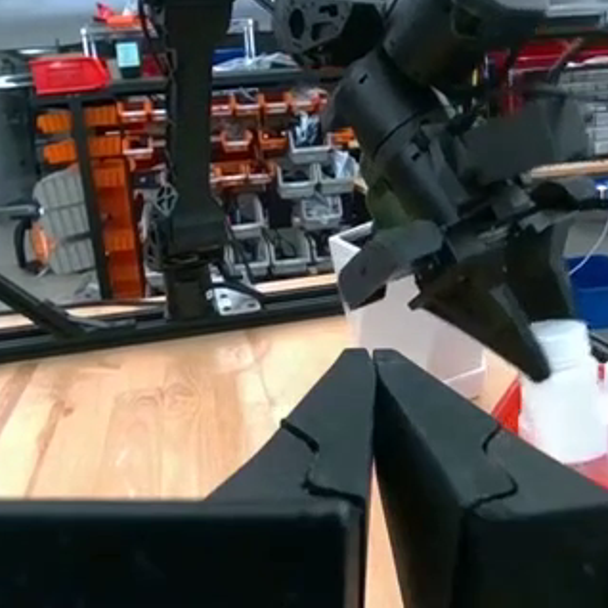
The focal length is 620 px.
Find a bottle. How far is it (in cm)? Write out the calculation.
Position in the image: (561, 400)
Edge pixels: (523, 402), (599, 392)
Size in pixels = √((599 − 523)² + (402 − 392)²) = 77 px
Actual size ≈ 4.1 cm
Distance = focal length × actual size / size in pixels = 620 × 4.1 / 77 = 33.0 cm
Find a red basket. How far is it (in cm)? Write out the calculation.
Position in the image: (71, 73)
Edge pixels: (33, 75), (109, 75)
Size in pixels = 109 − 33 = 76 px
Actual size ≈ 31.3 cm
Distance = focal length × actual size / size in pixels = 620 × 31.3 / 76 = 255.3 cm
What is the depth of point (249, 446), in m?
0.481
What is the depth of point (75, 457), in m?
0.484
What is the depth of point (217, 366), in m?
0.641
